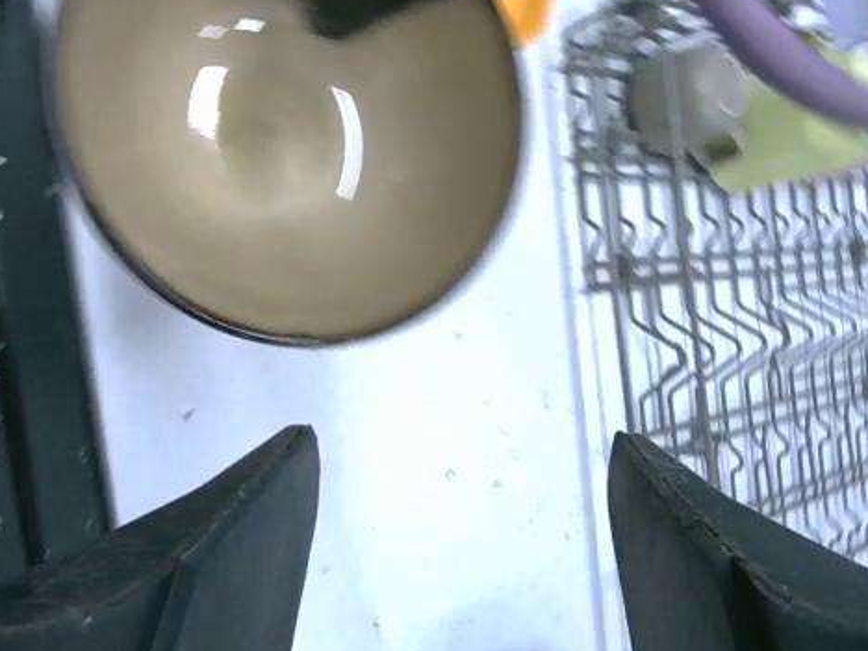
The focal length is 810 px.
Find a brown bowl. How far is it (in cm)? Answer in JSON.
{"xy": [288, 158], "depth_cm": 26.4}
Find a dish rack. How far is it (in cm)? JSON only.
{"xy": [791, 301], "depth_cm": 64.8}
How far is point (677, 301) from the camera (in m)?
0.569
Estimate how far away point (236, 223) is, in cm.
25.1
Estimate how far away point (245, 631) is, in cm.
10.1
